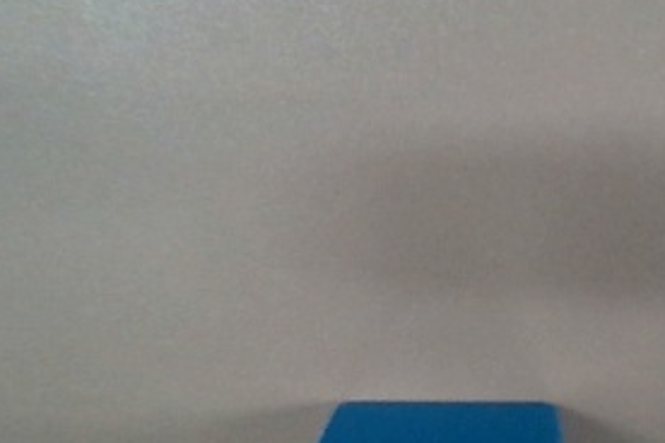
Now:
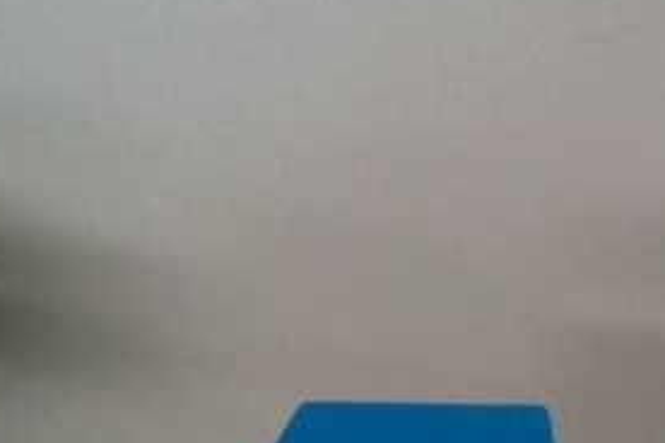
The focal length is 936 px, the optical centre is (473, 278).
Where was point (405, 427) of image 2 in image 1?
moved
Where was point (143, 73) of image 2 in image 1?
out of view
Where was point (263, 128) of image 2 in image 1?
out of view
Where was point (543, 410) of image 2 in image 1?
moved
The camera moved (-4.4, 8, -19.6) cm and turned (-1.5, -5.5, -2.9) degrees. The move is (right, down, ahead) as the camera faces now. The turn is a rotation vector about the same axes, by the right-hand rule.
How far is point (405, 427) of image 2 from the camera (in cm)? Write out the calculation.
Match in image 1: it moved, so can't triangulate
Depth: about 16.2 cm
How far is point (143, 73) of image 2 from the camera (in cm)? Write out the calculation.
Match in image 1: out of view, so can't triangulate
Depth: about 41.7 cm
